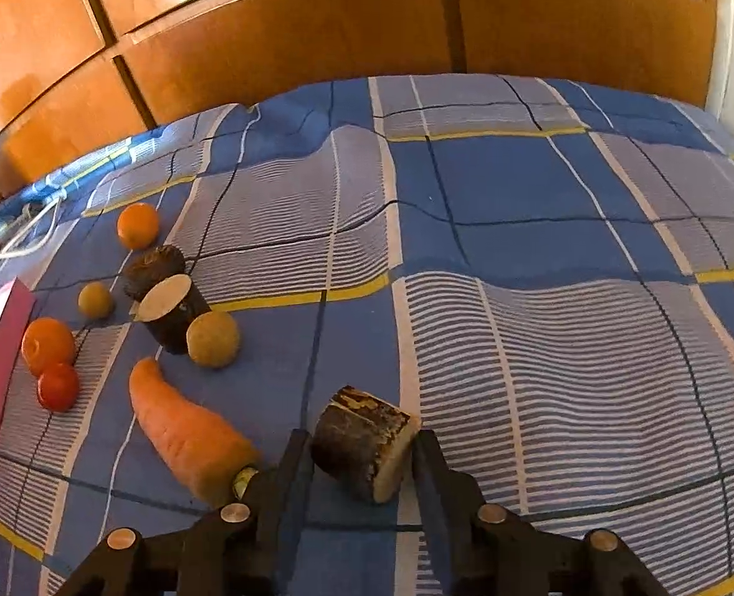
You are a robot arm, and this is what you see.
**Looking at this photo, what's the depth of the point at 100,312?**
21.4 centimeters.

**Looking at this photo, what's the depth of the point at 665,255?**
17.2 centimeters.

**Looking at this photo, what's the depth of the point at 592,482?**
10.1 centimeters.

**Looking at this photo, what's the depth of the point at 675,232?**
18.1 centimeters.

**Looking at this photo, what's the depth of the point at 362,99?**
33.5 centimeters.

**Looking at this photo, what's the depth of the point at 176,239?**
26.0 centimeters.

